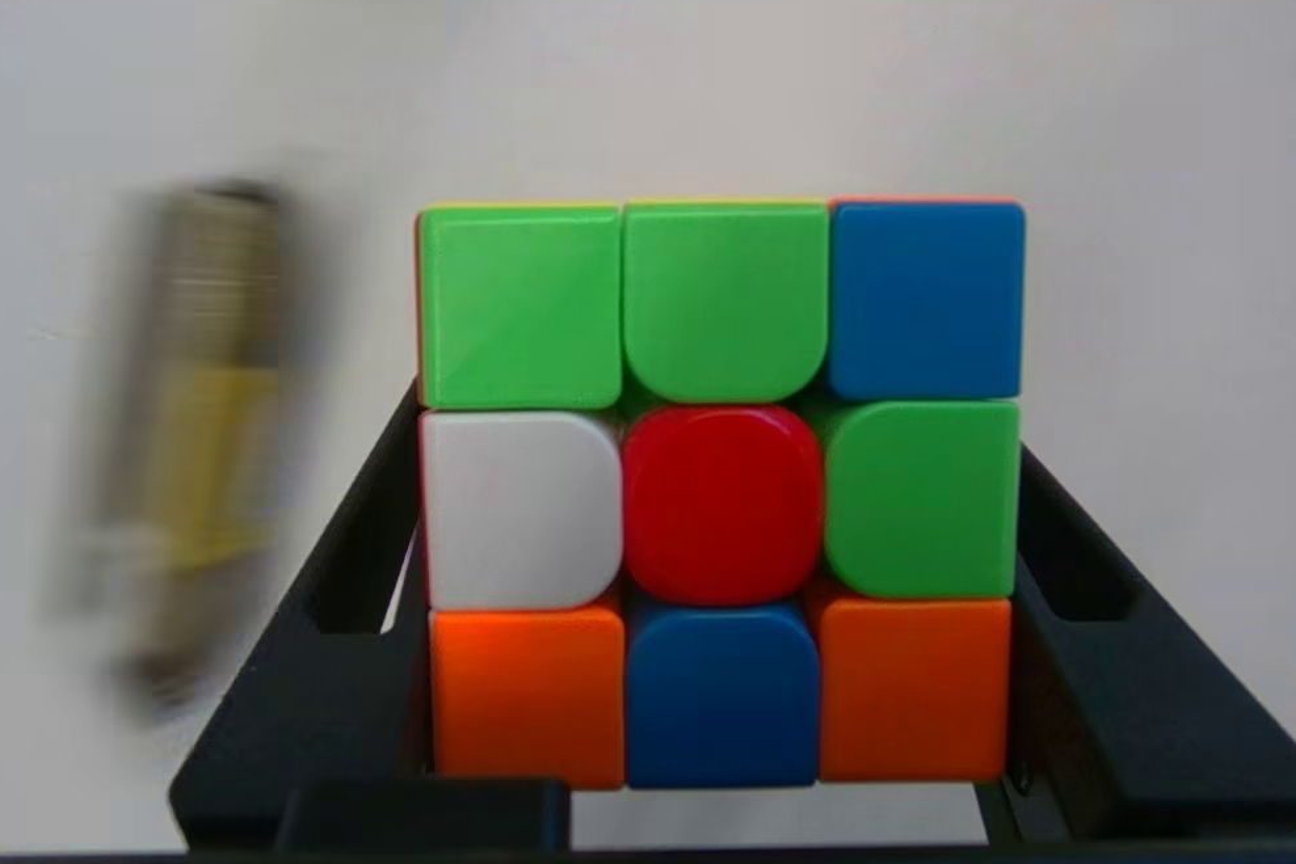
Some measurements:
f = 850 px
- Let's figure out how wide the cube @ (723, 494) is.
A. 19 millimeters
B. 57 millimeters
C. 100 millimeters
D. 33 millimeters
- A.
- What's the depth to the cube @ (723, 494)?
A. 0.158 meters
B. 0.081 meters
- B.
